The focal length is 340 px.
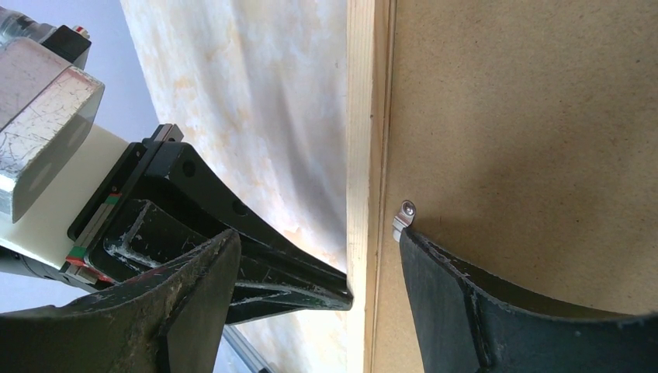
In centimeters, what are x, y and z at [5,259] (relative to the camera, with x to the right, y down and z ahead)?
(-16.2, 3.5, 16.6)

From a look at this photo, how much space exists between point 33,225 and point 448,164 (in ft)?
0.490

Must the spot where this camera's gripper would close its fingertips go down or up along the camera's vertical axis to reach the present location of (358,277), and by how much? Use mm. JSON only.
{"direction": "down", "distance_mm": 26}

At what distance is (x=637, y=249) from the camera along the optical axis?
8.7 cm

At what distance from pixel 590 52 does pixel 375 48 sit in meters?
0.066

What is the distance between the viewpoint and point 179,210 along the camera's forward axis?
15.5cm

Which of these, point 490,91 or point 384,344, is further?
point 384,344

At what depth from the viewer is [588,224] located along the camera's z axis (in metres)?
0.093

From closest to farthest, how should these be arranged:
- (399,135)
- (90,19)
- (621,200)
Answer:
(621,200)
(399,135)
(90,19)

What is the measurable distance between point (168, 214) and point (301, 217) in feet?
0.344

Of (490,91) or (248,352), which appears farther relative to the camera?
(248,352)

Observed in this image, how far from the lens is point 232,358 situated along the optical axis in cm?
62.9

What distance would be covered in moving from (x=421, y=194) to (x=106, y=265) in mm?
124

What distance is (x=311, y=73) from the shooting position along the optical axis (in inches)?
7.08

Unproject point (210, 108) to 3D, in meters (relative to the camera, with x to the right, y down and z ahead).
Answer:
(-0.110, -0.074, 0.309)

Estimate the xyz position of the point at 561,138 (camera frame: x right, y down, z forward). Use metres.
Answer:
(0.064, -0.014, 0.091)

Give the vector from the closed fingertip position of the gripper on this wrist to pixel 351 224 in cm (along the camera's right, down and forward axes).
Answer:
(1.5, -0.3, 1.5)

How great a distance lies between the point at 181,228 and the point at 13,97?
0.071 meters

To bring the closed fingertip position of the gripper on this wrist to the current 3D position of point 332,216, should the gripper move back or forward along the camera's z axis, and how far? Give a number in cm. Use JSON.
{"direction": "forward", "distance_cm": 6.1}

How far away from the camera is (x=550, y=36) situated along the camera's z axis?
86mm

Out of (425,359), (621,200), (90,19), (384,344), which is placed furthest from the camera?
(90,19)

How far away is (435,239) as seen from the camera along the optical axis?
137 mm

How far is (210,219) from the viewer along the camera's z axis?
15.6 centimetres

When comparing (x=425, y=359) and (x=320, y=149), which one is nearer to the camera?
(x=425, y=359)

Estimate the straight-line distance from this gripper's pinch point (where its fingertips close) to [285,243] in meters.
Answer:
0.033

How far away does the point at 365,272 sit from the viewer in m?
0.170

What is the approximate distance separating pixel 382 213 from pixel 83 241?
0.121 m
